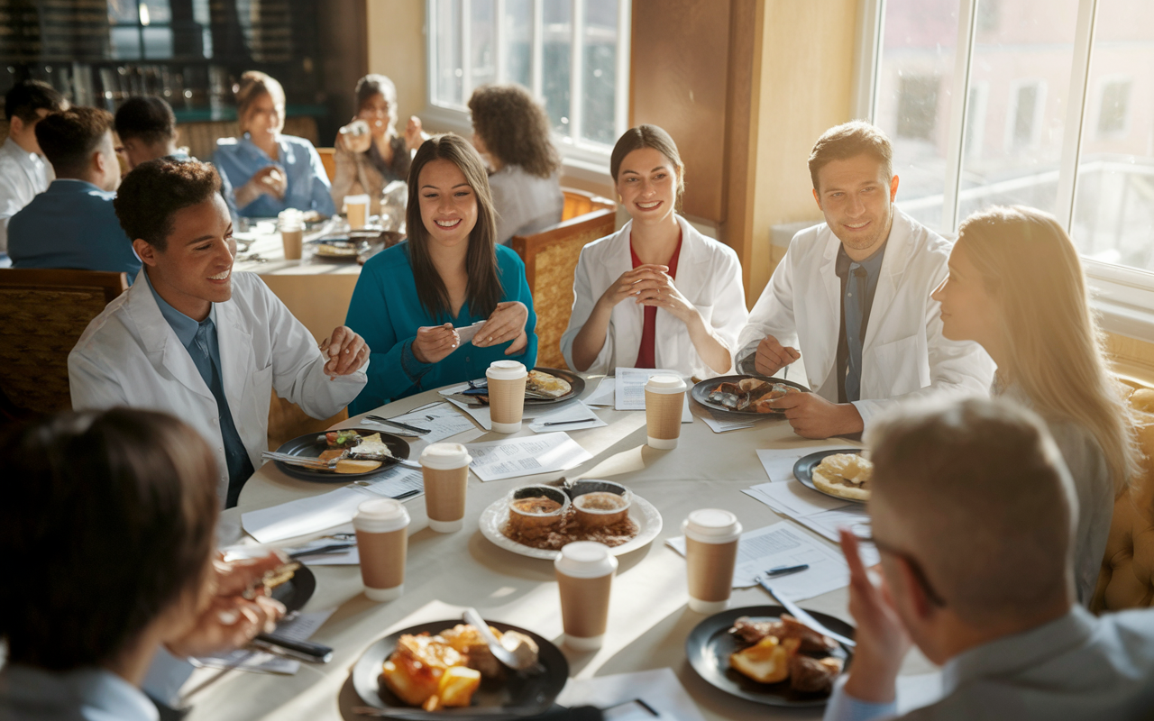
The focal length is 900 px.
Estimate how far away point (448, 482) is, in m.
1.578
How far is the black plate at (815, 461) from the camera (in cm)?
182.6
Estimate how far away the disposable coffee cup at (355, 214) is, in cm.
446.5
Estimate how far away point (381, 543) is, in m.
1.350
